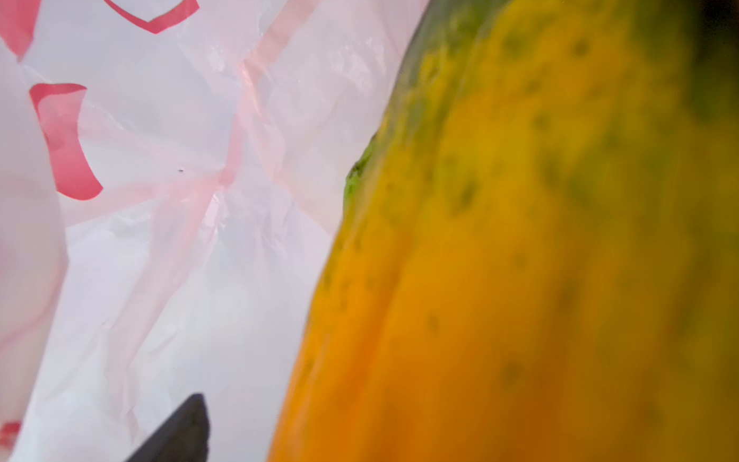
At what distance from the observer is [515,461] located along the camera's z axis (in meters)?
0.042

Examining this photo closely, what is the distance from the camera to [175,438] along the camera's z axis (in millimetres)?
78

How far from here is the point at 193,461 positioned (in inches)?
3.39

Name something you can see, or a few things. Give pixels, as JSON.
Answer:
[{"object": "yellow-orange fruit", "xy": [535, 294]}]

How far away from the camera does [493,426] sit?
4.2cm

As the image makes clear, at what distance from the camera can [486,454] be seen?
0.042 meters

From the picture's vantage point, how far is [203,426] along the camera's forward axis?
91 millimetres

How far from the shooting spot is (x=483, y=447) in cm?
4.2
